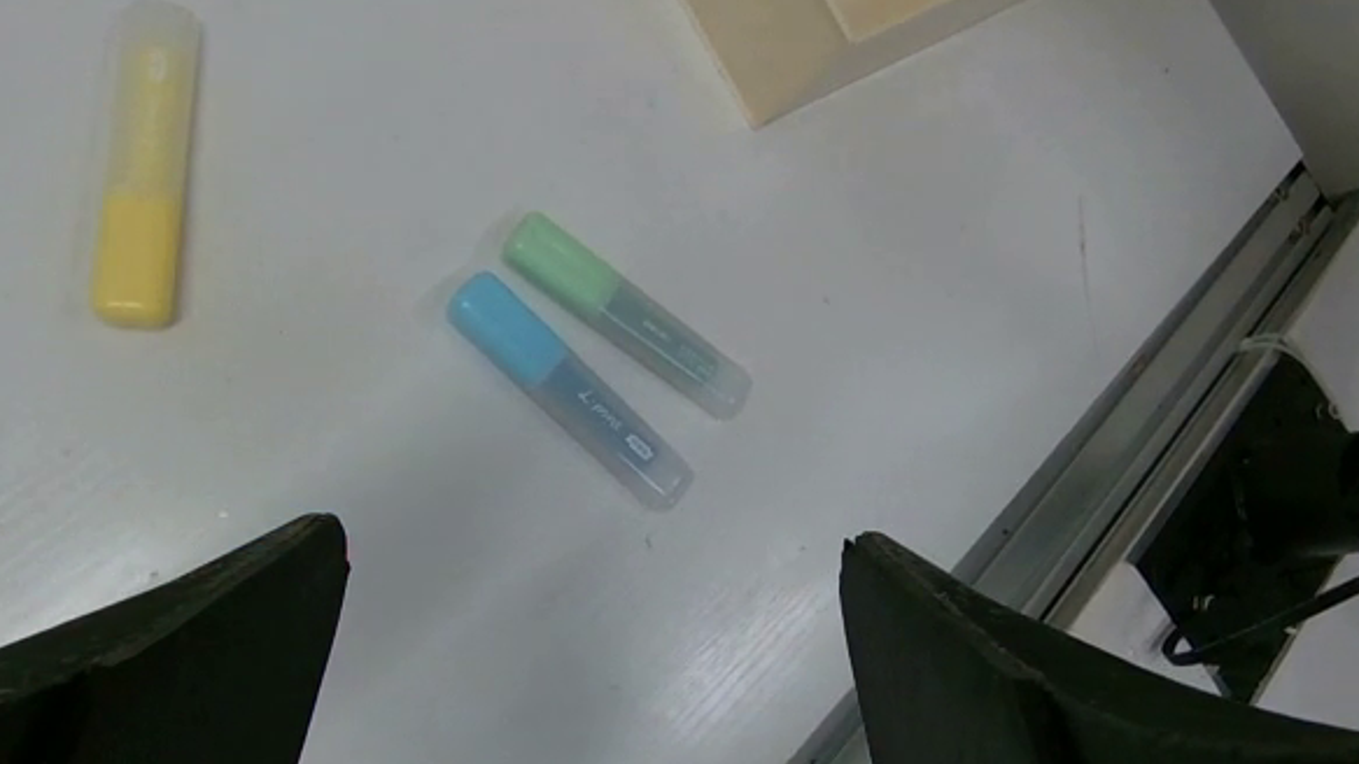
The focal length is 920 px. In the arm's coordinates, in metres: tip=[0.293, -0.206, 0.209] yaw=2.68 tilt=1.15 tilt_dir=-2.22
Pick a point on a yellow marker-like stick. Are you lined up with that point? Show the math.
Yellow marker-like stick: pixel (136, 280)
Going straight down, the gripper lands at: (393, 602)
Gap right in the image ≈ -0.092 m
Gap up in the image ≈ 0.099 m
Image right, in the arm's axes = (cos(yaw), sin(yaw)) = (cos(2.68), sin(2.68)) = (-0.895, 0.445)
Image up, in the arm's axes = (-sin(yaw), cos(yaw)) = (-0.445, -0.895)
Move = gap right * image right + gap up * image up = -0.092 * (-0.895, 0.445) + 0.099 * (-0.445, -0.895) = (0.038, -0.130) m
Goal = tip + move = (0.293, -0.206) + (0.038, -0.130) = (0.331, -0.336) m
Length of the move = sqrt(0.038^2 + (-0.130)^2) = 0.135 m
Lined up (within 0.02 m)? 0.135 >= 0.02, so no
